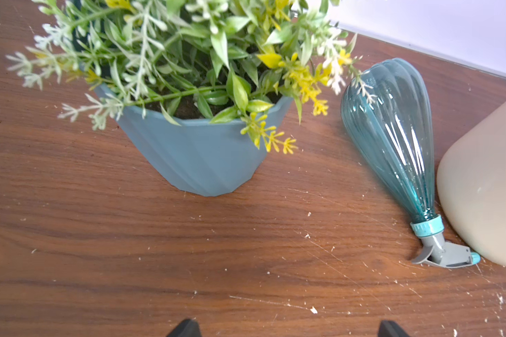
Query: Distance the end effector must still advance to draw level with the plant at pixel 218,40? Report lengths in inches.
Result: 2
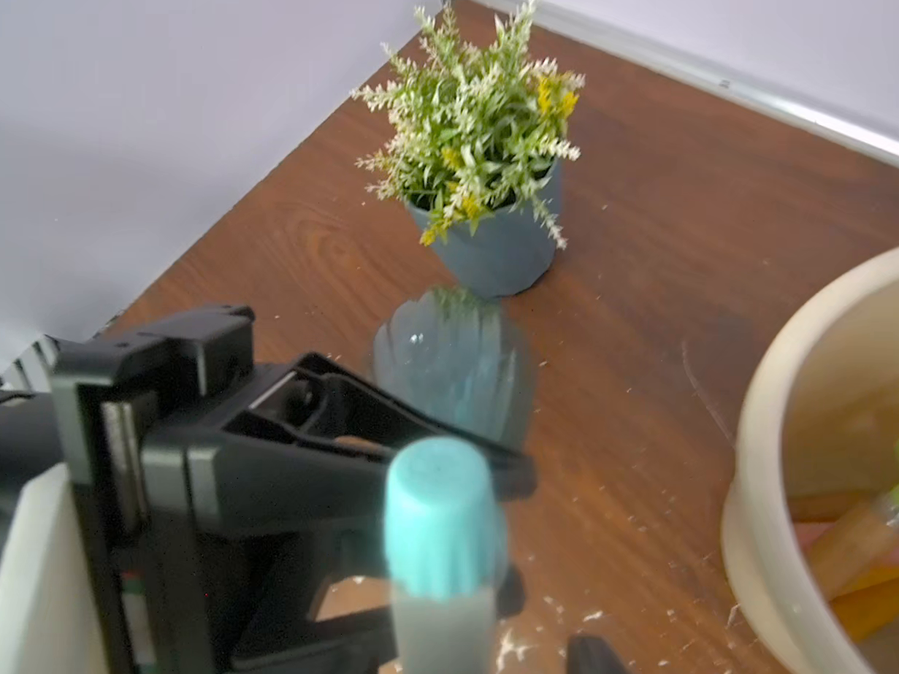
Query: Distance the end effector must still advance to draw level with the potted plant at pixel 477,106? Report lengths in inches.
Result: 12
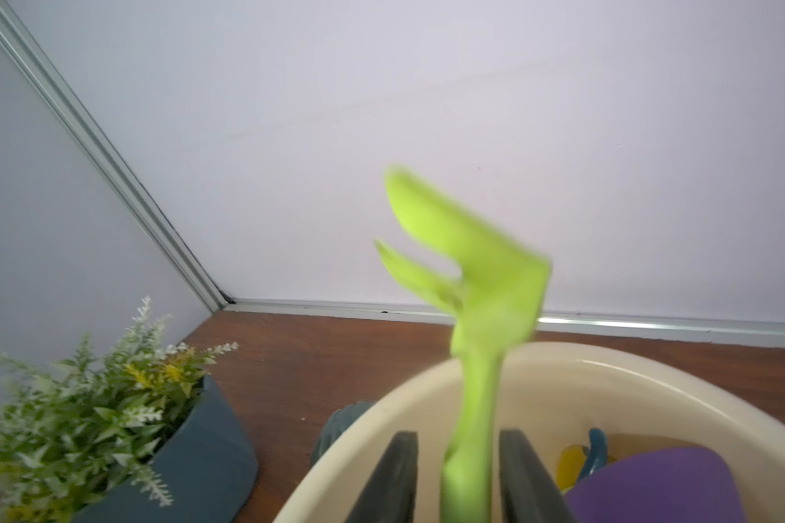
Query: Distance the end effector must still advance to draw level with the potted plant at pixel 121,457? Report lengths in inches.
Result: 3
